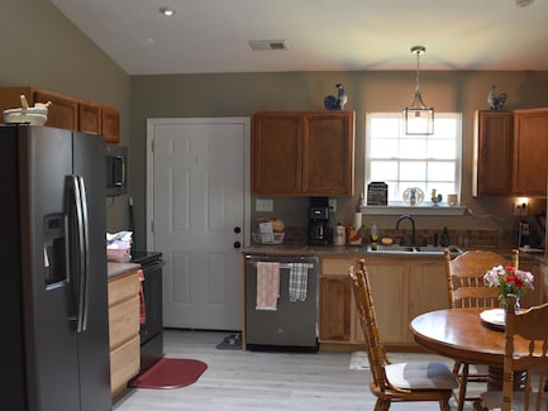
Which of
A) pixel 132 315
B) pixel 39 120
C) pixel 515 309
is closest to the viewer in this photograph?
pixel 515 309

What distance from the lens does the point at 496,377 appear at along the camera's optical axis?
272cm

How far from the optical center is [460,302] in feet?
12.1

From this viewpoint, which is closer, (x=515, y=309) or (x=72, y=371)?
(x=515, y=309)

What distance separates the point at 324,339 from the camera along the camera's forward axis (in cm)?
444

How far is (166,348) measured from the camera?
4670 millimetres

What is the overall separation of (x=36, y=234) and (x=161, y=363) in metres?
2.09

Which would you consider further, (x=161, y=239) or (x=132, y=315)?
(x=161, y=239)

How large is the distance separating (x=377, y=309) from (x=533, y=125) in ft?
6.77

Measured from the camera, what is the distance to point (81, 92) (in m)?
4.48

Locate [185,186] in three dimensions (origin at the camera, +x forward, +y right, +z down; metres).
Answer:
(5.19, -0.88, -0.19)

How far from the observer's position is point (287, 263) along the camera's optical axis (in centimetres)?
439

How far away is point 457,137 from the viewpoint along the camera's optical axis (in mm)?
4791

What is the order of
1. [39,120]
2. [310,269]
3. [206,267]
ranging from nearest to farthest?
[39,120] < [310,269] < [206,267]

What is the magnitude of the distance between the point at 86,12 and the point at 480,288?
363 cm

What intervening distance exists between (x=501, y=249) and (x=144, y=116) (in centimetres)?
367

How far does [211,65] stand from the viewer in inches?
194

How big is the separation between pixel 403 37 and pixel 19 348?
11.6 feet

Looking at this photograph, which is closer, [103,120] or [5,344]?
[5,344]

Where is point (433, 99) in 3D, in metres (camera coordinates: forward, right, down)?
(4.76, 1.50, -1.00)

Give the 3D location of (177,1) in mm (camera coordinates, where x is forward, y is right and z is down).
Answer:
(3954, -725, -1546)

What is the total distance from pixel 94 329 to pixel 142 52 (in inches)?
109

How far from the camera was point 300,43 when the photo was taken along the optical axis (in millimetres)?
4443
